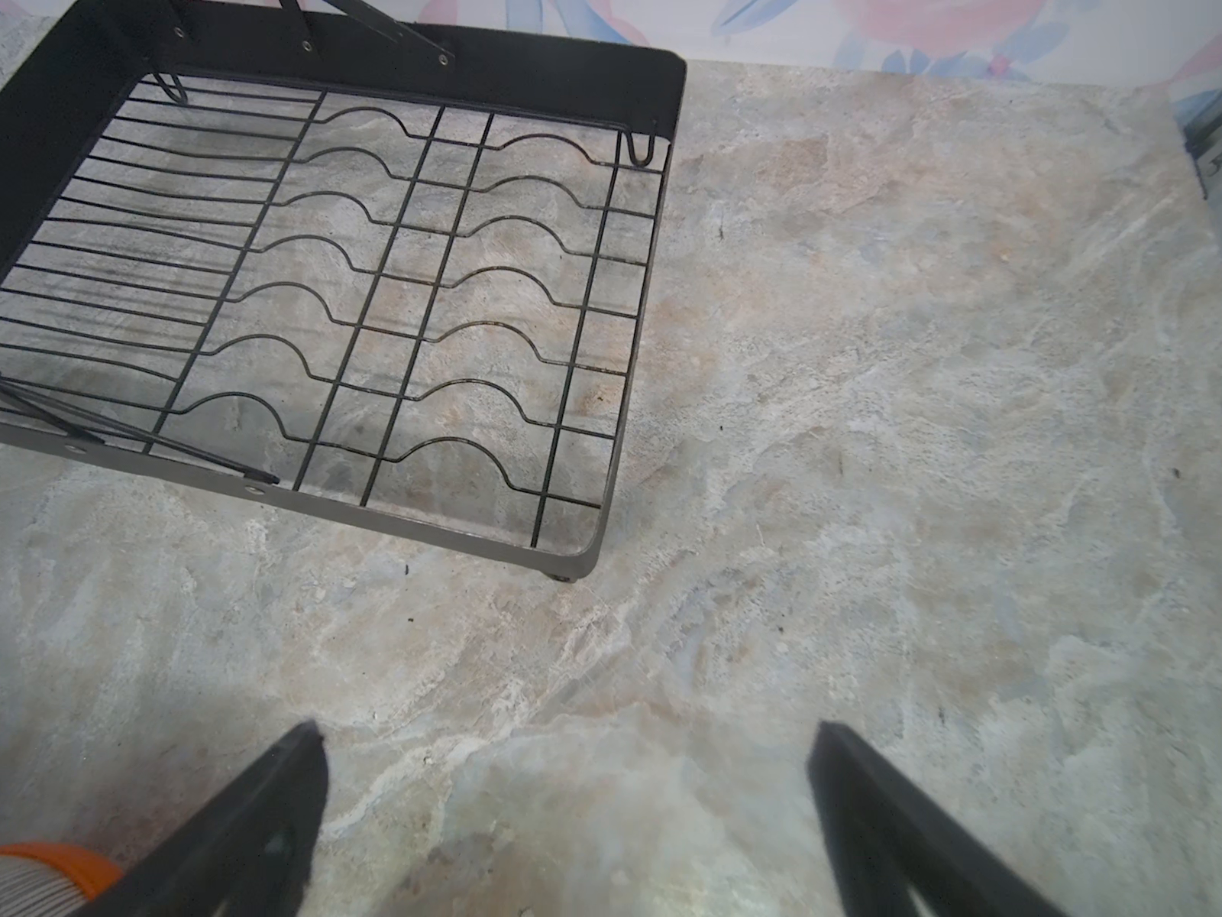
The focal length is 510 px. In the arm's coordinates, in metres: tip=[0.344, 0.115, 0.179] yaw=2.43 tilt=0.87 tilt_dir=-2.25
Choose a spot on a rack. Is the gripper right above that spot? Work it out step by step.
Rack: pixel (311, 300)
Spot straight below the gripper: (577, 713)
Gap right in the picture ≈ -0.163 m
Gap up in the picture ≈ 0.221 m
Picture right, in the arm's axes = (cos(yaw), sin(yaw)) = (cos(2.43), sin(2.43)) = (-0.757, 0.653)
Picture up, in the arm's axes = (-sin(yaw), cos(yaw)) = (-0.653, -0.757)
Move = gap right · picture right + gap up · picture up = -0.163 · (-0.757, 0.653) + 0.221 · (-0.653, -0.757) = (-0.021, -0.274) m
Target = tip + move = (0.344, 0.115) + (-0.021, -0.274) = (0.323, -0.159) m
Distance to move = √((-0.021)² + (-0.274)²) = 0.275 m
Lined up (within 0.02 m)? 0.275 ≥ 0.02, so no
